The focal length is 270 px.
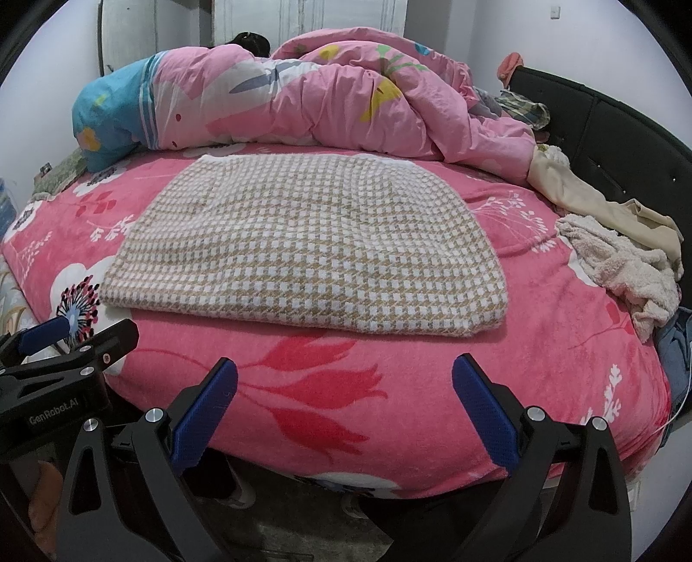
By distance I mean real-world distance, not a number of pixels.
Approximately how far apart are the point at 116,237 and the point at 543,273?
672 mm

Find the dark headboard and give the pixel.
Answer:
(606, 126)

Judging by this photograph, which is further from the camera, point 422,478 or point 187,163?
point 187,163

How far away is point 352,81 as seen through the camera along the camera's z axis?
0.443 meters

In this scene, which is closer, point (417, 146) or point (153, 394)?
point (153, 394)

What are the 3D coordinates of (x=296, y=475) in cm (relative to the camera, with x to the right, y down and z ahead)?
(-4.7, 19.0, 21.7)

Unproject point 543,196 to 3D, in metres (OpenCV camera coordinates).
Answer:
(0.489, -0.220, 0.484)

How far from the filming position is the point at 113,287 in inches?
8.85

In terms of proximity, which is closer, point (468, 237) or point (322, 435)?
point (322, 435)

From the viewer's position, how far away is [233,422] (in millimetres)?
203

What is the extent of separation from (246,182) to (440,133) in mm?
425

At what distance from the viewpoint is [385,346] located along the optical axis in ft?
0.777

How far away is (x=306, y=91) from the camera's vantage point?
0.450 metres

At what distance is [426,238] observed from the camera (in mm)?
291

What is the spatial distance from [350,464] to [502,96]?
1.580 meters

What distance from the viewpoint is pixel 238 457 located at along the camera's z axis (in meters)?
0.214

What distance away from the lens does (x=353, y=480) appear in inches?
8.11

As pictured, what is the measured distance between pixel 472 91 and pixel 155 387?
3.079ft
